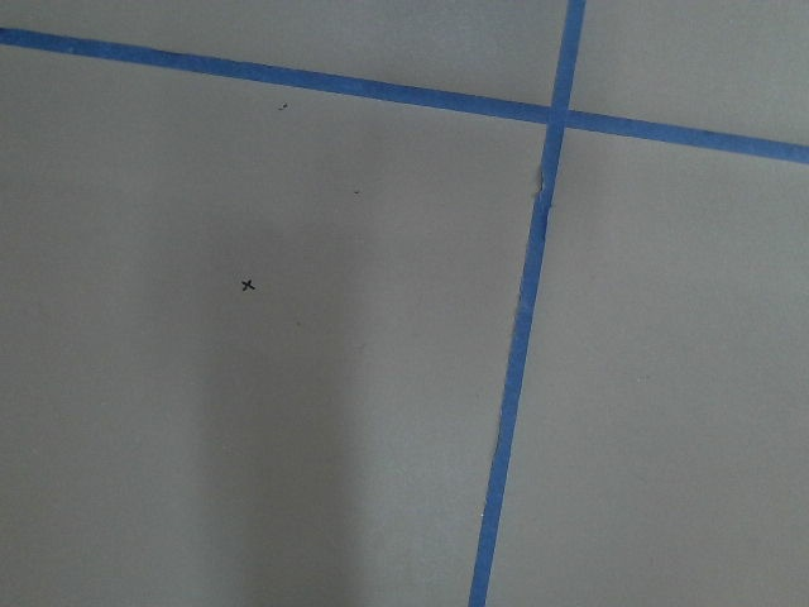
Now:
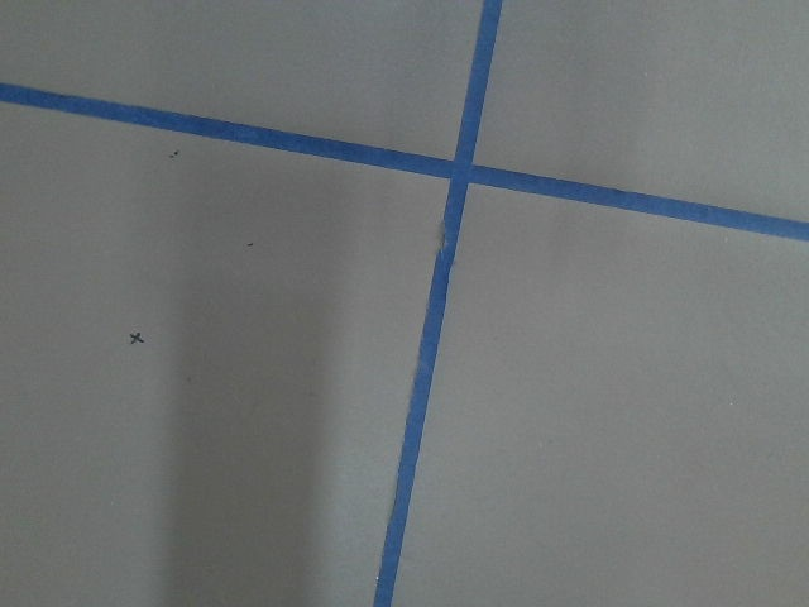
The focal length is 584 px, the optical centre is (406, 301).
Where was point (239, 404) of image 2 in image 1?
[347, 346]
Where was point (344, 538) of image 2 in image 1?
[449, 476]
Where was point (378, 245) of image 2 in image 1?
[479, 190]
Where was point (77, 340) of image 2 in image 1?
[191, 289]
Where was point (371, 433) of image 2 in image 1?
[474, 372]
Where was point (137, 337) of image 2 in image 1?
[248, 284]
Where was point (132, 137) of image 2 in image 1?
[243, 92]
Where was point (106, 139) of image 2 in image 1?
[219, 95]
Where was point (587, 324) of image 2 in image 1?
[681, 261]
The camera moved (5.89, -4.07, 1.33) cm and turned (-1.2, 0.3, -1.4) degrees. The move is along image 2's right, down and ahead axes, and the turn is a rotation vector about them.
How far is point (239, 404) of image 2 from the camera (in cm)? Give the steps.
Match in image 1: (347, 346)
Lens distortion: small
Corrected for the turn = (347, 346) rotated by (1.2, -0.3, 1.4) degrees = (343, 332)
Disparity in x = 343 - 239 = 104 px
Pixels from centre = 343 - 406 = -63 px
Depth = (focal length * move right - pixels from centre * move ahead) / disparity = (584 * 5.89 - (-63) * 1.33) / 104 = (3439.76 - (-83.79)) / 104 = 3523.55 / 104 = 33.9 cm
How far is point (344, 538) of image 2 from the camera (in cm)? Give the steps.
Match in image 1: (449, 476)
Lens distortion: small
Corrected for the turn = (449, 476) rotated by (1.2, -0.3, 1.4) degrees = (442, 464)
Disparity in x = 442 - 344 = 98 px
Pixels from centre = 442 - 406 = 36 px
Depth = (focal length * move right - pixels from centre * move ahead) / disparity = (584 * 5.89 - 36 * 1.33) / 98 = (3439.76 - 47.88) / 98 = 3391.88 / 98 = 34.6 cm
